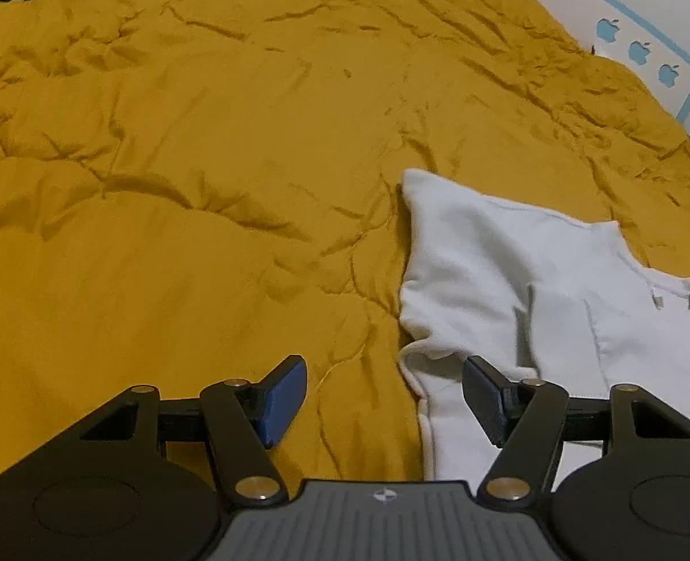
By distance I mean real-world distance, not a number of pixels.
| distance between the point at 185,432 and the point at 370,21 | 85.9 cm |
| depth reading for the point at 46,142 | 21.5 cm |
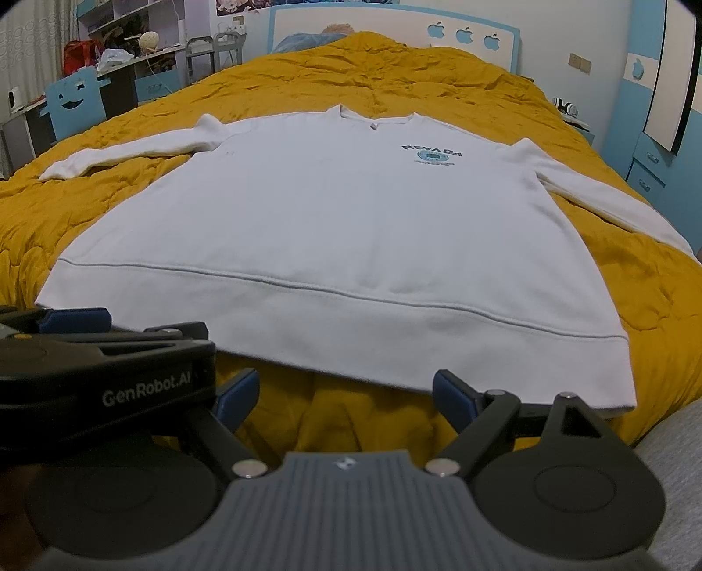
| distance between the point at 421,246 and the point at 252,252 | 11.8 cm |
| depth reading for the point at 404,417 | 16.4 cm |
